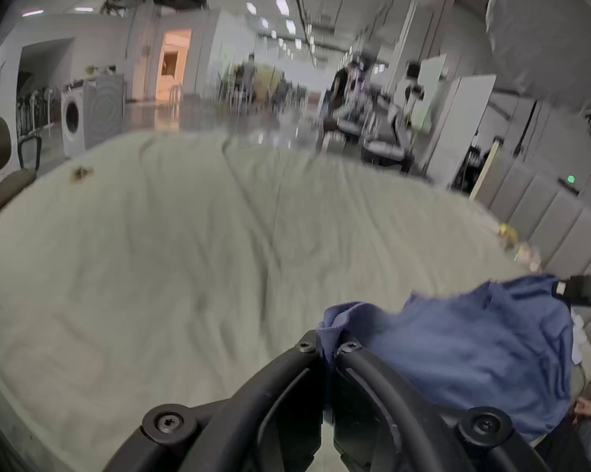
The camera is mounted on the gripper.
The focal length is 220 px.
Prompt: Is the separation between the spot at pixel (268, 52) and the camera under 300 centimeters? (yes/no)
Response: No.

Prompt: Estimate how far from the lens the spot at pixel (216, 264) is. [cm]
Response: 34.3 centimeters.

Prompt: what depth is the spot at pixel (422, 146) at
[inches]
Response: 134.0 inches.

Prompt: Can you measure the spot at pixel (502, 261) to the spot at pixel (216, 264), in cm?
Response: 83.0 centimeters.

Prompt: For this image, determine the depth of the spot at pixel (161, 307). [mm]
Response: 260 millimeters.

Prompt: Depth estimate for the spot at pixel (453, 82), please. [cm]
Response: 242.9 centimeters.

